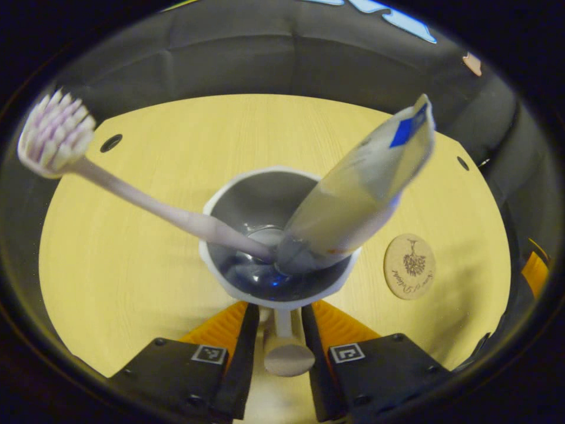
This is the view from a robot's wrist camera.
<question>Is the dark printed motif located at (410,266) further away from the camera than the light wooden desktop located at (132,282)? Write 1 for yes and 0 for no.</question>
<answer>1</answer>
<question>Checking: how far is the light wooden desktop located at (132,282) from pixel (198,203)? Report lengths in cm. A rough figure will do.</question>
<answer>Just about 14 centimetres.</answer>
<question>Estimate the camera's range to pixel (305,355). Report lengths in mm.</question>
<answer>Estimated at 65 millimetres.</answer>
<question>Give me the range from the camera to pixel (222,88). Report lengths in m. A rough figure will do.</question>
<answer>0.39 metres.</answer>
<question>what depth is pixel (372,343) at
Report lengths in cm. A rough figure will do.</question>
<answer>6 centimetres, roughly.</answer>
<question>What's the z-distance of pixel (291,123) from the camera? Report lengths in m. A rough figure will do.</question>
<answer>Estimated at 0.30 metres.</answer>
